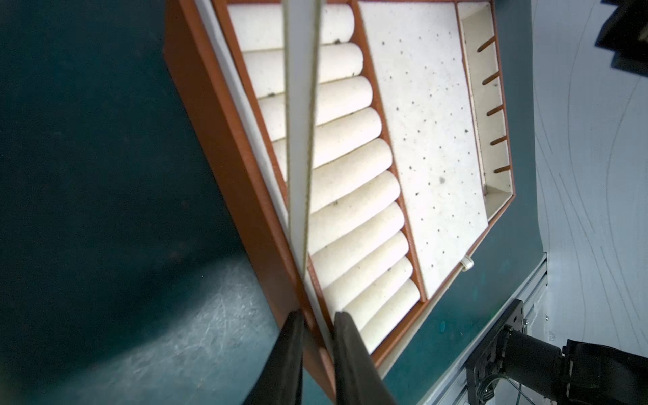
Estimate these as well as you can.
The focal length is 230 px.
How far does the camera sit from pixel (442,282)?
A: 0.508 m
B: 0.145 m
C: 0.271 m
B: 0.145 m
What's the camera depth reading for pixel (207,258)?
A: 0.239 m
B: 0.119 m
B: 0.119 m
Find which of pixel (454,55) and pixel (358,114) lies farther from the camera.
A: pixel (454,55)
B: pixel (358,114)
A: pixel (454,55)
Say which is more distant from the camera: pixel (143,183) or pixel (222,350).
A: pixel (222,350)
B: pixel (143,183)
A: pixel (222,350)
Give the depth of pixel (187,283) relative to the camera.
A: 0.025 m
B: 0.114 m
C: 0.053 m
D: 0.012 m
B: 0.114 m
Measure pixel (143,183) to pixel (454,55), straight line.
A: 0.112 m
B: 0.201 m
B: 0.201 m
Length of the straight line joining pixel (222,350) and pixel (358,114)?
A: 0.334 m
B: 0.138 m
C: 0.521 m
D: 0.214 m
B: 0.138 m
Estimate the real-world distance between pixel (187,283) and pixel (207,258).
0.014 m
